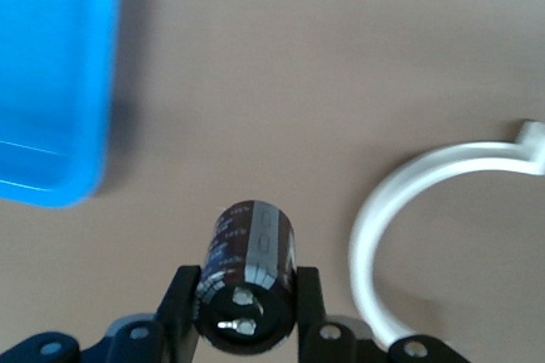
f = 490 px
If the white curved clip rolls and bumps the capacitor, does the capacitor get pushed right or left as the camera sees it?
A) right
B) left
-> B)
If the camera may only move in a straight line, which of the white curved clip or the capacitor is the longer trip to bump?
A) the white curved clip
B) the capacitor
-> A)
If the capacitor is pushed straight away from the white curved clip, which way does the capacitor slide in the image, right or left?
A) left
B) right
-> A)
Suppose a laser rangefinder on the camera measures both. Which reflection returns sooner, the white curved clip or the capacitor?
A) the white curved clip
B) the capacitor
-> B)
